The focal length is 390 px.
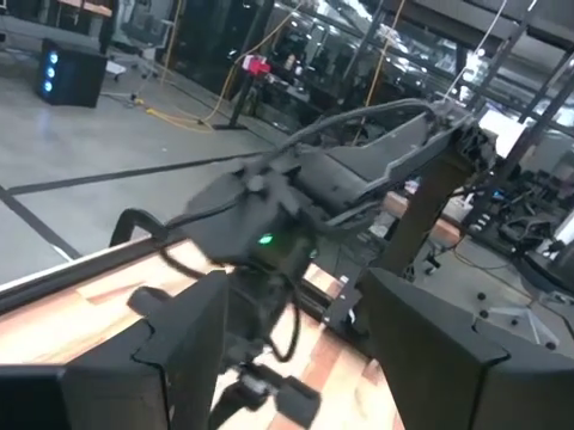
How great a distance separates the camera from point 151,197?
277.3cm

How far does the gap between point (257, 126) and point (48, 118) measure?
2701 mm

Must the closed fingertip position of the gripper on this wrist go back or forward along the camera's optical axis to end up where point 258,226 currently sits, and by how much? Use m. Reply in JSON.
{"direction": "forward", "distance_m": 0.156}

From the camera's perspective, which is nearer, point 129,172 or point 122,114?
point 129,172

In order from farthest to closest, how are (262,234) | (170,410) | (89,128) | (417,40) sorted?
1. (417,40)
2. (89,128)
3. (262,234)
4. (170,410)

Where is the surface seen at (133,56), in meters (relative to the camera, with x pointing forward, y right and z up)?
(5.124, -2.083, 2.147)

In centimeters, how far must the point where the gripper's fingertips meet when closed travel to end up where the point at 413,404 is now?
4.1

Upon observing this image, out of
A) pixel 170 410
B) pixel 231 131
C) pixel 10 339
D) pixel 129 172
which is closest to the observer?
pixel 170 410

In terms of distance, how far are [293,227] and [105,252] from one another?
0.420m

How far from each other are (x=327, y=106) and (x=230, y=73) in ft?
4.620

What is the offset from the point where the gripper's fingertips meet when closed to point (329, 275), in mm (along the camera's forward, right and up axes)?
(794, 93, -120)

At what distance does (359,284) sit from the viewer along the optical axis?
790mm

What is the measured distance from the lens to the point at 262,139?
551.7 cm

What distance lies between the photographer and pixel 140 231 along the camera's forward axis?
0.701 metres

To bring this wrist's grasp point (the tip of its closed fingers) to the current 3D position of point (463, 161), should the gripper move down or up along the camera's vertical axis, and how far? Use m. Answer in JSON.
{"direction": "up", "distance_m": 0.084}

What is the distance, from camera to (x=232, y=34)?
195.17 inches

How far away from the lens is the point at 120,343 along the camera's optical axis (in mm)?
62

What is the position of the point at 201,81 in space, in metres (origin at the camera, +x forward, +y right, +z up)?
(5.255, -1.176, 1.828)

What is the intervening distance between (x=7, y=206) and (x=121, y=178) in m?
0.892

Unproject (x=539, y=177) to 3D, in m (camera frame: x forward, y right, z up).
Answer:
(3.955, 2.505, 0.374)

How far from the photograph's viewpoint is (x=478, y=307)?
133.54 inches

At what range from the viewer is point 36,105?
10.686 feet

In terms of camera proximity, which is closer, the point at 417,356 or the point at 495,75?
the point at 417,356

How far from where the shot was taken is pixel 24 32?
331.4 cm

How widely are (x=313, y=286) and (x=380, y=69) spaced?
13.343 ft

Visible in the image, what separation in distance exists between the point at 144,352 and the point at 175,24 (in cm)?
583.3

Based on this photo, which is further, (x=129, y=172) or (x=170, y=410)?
(x=129, y=172)
